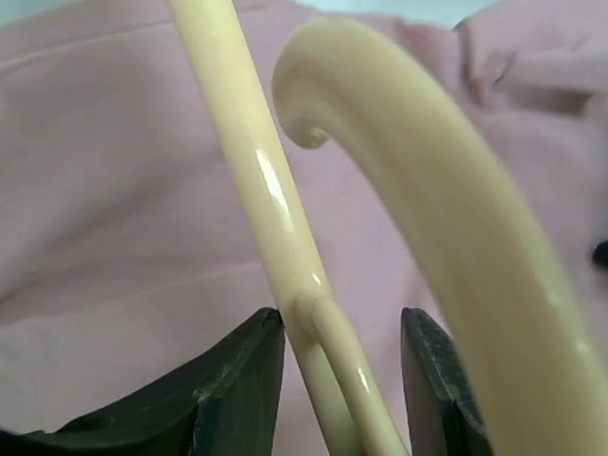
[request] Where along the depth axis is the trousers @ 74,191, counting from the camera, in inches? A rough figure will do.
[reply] 8 in from the camera.
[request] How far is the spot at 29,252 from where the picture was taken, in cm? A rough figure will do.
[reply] That's 21 cm.
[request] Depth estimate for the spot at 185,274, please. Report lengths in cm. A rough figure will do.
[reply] It's 22 cm away.
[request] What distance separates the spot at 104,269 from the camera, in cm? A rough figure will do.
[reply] 22 cm, roughly.
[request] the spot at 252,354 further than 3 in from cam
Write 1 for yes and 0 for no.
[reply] 1
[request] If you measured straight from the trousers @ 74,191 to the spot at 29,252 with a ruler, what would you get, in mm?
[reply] It's about 27 mm.
